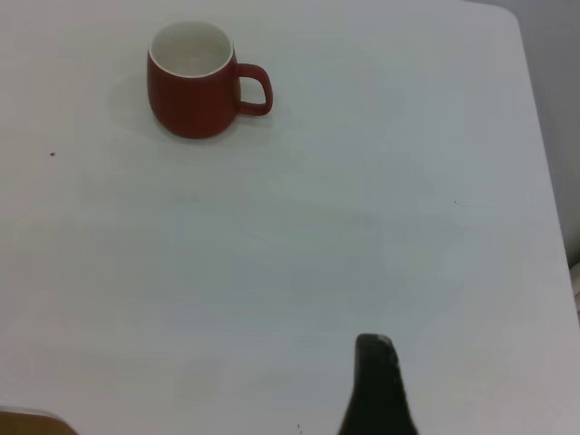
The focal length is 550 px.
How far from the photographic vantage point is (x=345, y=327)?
0.495 metres

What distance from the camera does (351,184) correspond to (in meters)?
0.572

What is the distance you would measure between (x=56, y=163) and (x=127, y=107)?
0.096m

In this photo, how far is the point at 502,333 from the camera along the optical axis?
1.659ft

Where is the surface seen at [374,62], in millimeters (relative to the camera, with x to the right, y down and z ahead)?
(107, -190, 660)

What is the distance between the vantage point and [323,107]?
619mm

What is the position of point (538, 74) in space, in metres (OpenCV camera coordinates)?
(0.357, -0.208, 0.784)

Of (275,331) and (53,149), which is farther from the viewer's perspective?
(53,149)

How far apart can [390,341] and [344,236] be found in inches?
4.35

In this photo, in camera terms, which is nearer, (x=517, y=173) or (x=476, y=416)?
(x=476, y=416)

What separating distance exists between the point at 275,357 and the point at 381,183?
0.709 ft

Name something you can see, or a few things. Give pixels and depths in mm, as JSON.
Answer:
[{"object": "red cup", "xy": [191, 85], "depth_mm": 514}]

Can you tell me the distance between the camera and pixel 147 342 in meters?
0.471

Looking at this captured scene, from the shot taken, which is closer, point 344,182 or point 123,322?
point 123,322

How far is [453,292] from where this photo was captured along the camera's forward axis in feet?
1.711

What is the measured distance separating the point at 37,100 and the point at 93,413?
1.098ft

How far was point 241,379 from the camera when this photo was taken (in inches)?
18.24

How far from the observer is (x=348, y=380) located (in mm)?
471
